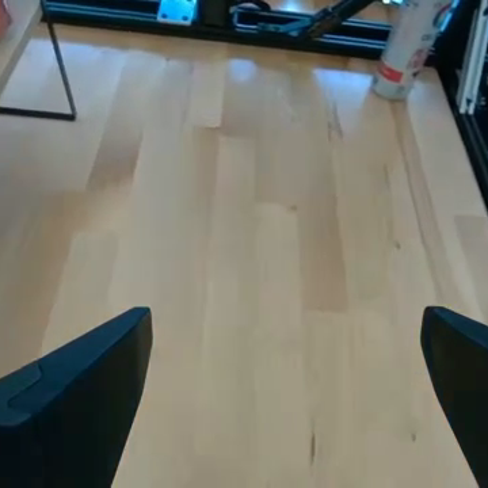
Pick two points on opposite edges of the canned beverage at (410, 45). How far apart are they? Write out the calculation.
Physical size ≈ 5.3 cm
Endpoints: (391, 36), (427, 54)
Apparent size = √((427 − 391)² + (54 − 36)²) = 40 px
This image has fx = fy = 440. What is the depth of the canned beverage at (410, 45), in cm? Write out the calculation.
Depth = focal length × physical size / apparent size = 440 × 5.3 / 40 = 58.3 cm
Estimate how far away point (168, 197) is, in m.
0.49
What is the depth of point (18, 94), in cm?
55.0
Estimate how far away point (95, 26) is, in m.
0.65
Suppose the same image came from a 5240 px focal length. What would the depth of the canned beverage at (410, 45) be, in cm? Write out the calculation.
Depth = focal length × physical size / apparent size = 5240 × 5.3 / 40 = 694.3 cm
